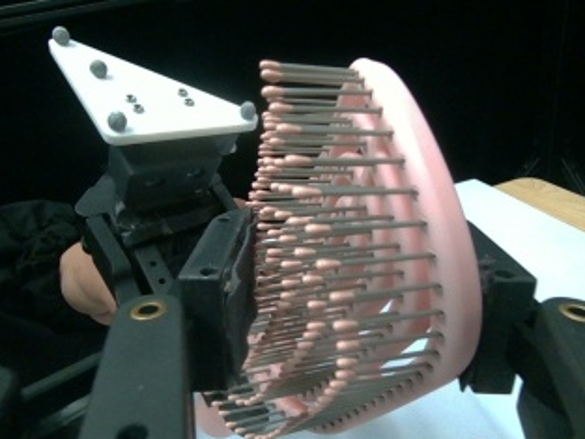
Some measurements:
How far is the point at (430, 28) to the point at (574, 368) (inches)? Round it. Answer in a sentence.
Answer:
As the crow flies, the point at (430, 28) to the point at (574, 368) is 50 inches.
Which is more close to camera, the point at (574, 368) or the point at (430, 28)? Answer in a sentence.
Answer:
In the depth comparison of the point at (574, 368) and the point at (430, 28), the closer one is the point at (574, 368).
What's the range from the camera to the point at (139, 172) (inches)? Round it. Answer in a sentence.
Answer:
From where the picture was taken, the point at (139, 172) is about 6 inches away.
which is nearer, the point at (197, 327) or the point at (103, 94)
Answer in a sentence.
Answer:
For the point at (197, 327) versus the point at (103, 94), closer to the camera is the point at (197, 327).
